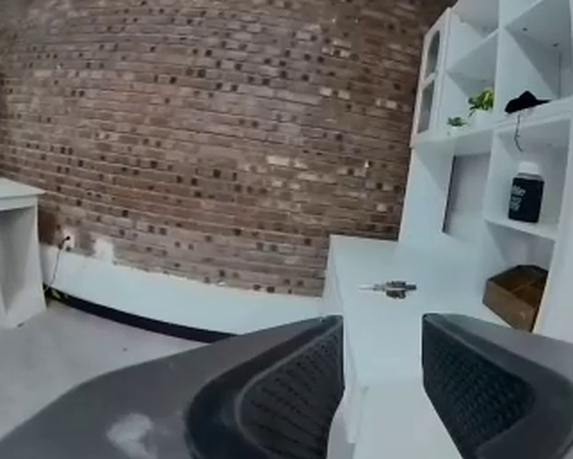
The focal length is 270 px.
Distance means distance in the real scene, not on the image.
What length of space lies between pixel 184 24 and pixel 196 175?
0.86 m

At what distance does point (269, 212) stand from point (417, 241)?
2.593 feet

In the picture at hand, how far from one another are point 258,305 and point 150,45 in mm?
1581

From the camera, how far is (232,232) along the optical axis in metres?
1.51

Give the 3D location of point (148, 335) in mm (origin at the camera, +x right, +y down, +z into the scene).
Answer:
(-851, 640, 1648)

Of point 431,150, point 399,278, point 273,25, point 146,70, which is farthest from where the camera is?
point 146,70

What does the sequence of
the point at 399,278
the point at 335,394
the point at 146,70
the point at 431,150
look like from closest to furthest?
the point at 335,394 < the point at 399,278 < the point at 431,150 < the point at 146,70

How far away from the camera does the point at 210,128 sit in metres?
1.41

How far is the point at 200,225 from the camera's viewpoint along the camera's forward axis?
152.4 centimetres

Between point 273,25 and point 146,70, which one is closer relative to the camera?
point 273,25

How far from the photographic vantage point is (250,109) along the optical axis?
136.2cm

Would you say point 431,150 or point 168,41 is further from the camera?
point 168,41

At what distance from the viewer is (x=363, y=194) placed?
1.39 m

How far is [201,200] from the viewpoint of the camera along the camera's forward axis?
1493 millimetres

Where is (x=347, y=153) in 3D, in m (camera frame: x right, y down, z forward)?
(0.310, -0.397, 1.354)

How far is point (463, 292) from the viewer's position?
2.226ft

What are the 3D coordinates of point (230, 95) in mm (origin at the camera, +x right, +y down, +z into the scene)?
(-326, -688, 1358)

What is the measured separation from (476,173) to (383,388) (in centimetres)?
111.6

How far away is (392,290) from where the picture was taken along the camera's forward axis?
0.67 metres

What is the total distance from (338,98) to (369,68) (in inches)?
9.68

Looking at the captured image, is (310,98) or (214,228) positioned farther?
(214,228)

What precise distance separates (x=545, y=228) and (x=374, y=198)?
1.03 metres

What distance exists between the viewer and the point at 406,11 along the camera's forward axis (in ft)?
3.71
